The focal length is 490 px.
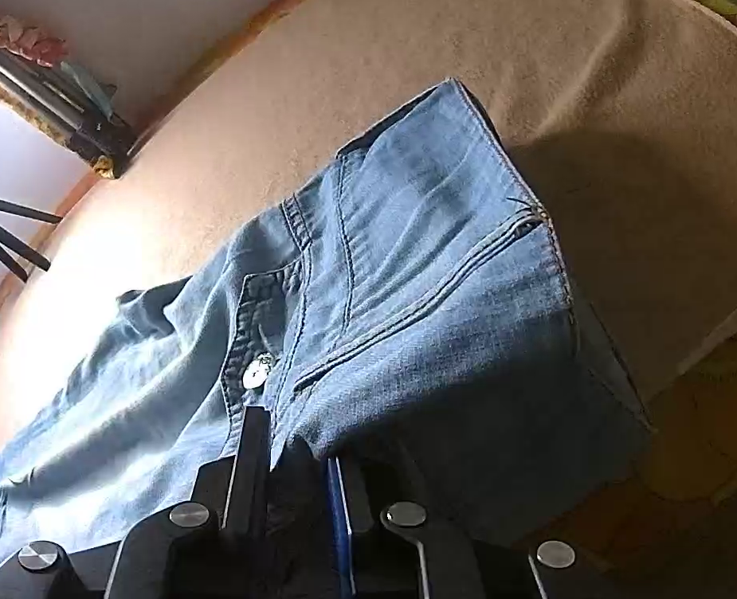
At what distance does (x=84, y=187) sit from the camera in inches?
21.94

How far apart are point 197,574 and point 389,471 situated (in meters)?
0.045

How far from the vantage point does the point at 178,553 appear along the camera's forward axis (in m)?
0.065

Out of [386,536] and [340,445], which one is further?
[340,445]

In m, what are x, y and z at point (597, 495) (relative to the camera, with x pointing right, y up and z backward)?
(0.084, -0.068, -0.150)

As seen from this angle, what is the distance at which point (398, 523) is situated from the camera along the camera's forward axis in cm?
7.6

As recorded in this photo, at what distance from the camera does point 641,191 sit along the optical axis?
0.190 m

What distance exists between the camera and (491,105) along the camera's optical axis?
0.913ft

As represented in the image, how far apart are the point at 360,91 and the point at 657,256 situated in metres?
0.260

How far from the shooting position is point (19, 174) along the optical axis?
50.7cm

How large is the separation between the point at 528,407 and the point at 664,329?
0.286 feet

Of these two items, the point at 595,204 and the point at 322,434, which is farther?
the point at 595,204

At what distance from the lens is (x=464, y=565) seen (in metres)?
0.067

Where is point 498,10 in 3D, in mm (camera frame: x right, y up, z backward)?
(108, 215, -317)

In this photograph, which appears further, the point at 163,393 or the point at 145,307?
the point at 145,307

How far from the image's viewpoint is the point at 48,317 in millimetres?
450

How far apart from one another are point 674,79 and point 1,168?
2.309 ft
